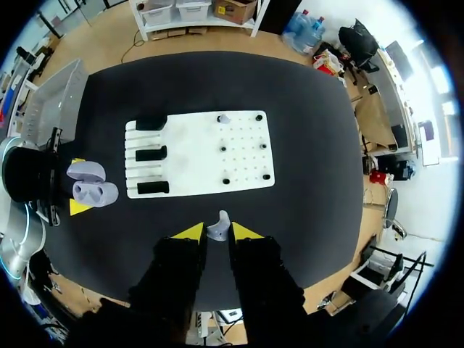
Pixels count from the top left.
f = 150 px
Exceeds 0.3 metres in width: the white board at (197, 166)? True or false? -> False
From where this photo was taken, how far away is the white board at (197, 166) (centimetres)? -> Around 28.2 centimetres.
